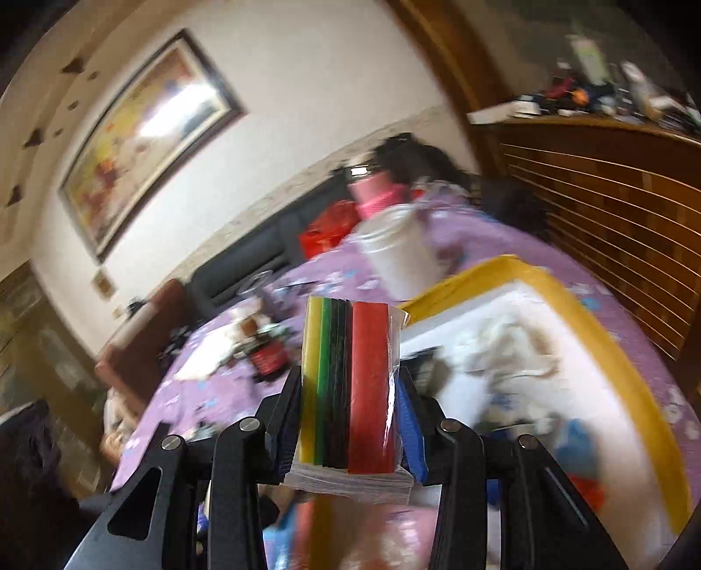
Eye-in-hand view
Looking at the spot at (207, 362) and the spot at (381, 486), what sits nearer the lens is the spot at (381, 486).
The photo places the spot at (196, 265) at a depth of 180.8 cm.
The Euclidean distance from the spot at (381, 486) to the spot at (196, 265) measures 209.7 cm.
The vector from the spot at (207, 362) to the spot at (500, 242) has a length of 61.9 cm.
